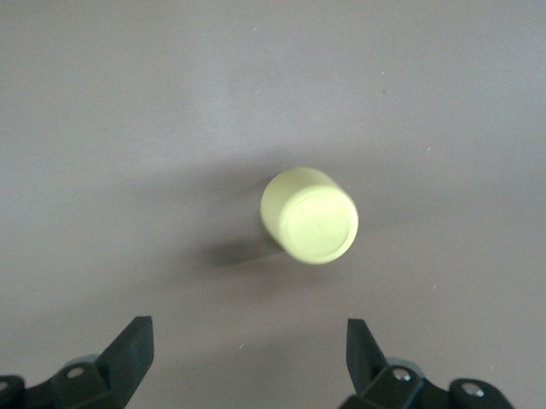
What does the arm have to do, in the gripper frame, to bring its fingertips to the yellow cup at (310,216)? Right 3.6 cm, then up 4.5 cm, then forward 6.7 cm.
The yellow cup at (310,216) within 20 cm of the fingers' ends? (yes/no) Yes.
